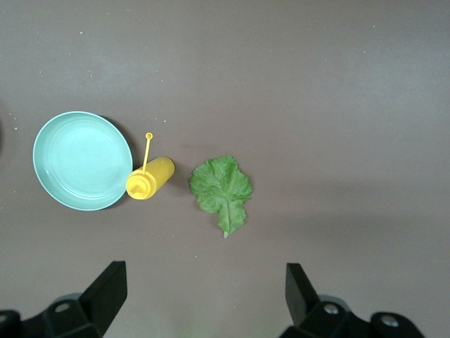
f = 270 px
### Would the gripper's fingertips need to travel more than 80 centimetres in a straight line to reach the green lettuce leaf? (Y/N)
N

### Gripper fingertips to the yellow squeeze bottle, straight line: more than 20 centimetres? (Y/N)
Y

